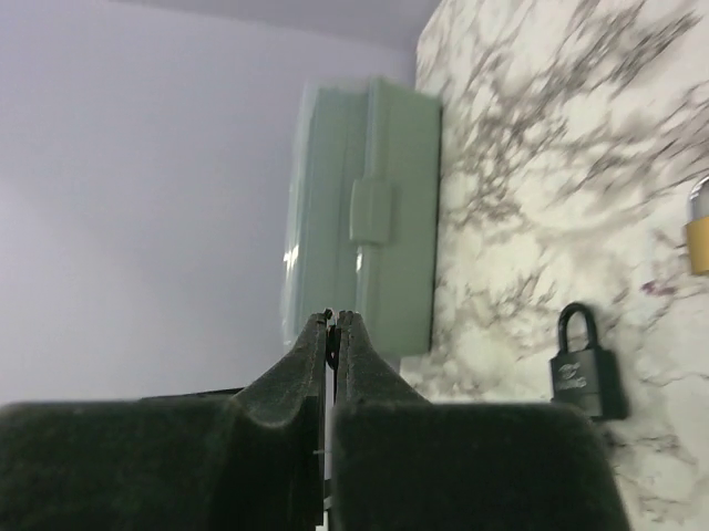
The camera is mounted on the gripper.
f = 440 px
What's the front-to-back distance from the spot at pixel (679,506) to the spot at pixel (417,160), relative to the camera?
approx. 38.8 cm

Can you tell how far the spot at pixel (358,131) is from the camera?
approx. 62.9 cm

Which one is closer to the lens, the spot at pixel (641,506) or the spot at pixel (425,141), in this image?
the spot at pixel (641,506)

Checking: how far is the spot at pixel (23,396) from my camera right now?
approx. 69.7 cm

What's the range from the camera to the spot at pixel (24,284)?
approx. 70.8 cm

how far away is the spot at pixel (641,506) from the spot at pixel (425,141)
approx. 51.5 cm

